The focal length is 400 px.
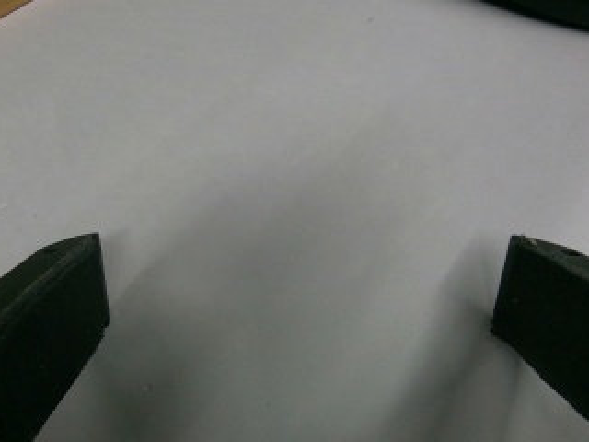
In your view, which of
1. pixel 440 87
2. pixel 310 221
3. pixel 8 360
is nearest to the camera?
pixel 8 360

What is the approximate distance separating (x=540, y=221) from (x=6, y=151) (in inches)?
6.26

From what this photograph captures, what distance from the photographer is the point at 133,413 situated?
9.0 centimetres

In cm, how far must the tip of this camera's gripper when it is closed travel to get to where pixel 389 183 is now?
3.3

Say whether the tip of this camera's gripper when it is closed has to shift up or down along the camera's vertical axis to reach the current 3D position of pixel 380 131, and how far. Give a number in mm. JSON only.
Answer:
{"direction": "up", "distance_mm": 36}

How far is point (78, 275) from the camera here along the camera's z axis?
2.86 inches

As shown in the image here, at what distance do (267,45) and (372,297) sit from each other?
3.72 inches

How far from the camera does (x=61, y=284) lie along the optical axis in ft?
0.22

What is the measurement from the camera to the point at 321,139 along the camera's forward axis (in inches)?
4.93

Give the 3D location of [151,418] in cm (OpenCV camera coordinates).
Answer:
(-3.3, 4.6, 9.0)

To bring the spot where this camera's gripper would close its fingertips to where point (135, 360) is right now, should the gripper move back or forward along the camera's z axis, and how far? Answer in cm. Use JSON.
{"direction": "back", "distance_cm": 1.9}

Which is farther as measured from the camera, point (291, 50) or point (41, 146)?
point (291, 50)

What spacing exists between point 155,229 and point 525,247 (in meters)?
0.09

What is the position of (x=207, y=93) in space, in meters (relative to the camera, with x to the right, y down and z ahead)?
(-0.029, -0.042, 0.130)

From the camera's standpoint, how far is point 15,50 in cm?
13.3

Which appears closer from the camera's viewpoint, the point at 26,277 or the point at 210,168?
the point at 26,277

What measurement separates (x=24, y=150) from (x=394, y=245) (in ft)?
0.37

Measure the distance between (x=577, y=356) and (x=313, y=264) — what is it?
0.06 m

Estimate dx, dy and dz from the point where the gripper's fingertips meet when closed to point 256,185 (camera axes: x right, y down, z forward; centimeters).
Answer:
(-1.2, -1.8, 0.3)

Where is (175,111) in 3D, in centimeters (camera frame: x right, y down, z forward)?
(-3.8, -3.5, 12.6)

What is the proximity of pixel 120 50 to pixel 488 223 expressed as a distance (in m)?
0.13

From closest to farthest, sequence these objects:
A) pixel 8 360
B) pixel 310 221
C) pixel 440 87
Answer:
pixel 8 360 < pixel 310 221 < pixel 440 87

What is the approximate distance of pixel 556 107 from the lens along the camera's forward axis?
5.36 inches

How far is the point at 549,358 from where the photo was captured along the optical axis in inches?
3.08

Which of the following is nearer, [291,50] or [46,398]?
[46,398]

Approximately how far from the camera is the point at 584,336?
7.1 cm

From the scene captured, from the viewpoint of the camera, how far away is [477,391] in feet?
0.32
